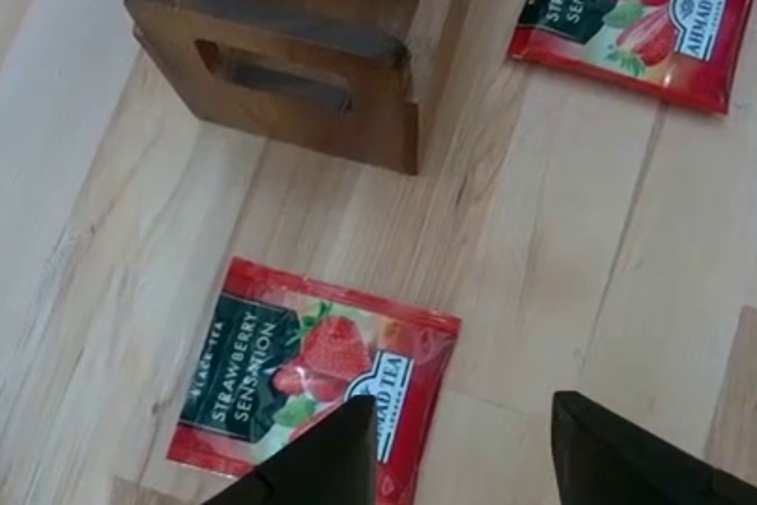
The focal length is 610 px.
[request] Is the red strawberry tea sachet at pixel x=311, y=343 positioned to the left or right of the gripper in this frame?
[reply] Left.
[request] Would moving the gripper 4 centimetres in its pointing direction leave it still before the red strawberry tea sachet at pixel x=311, y=343? Answer yes or no.
[reply] Yes.
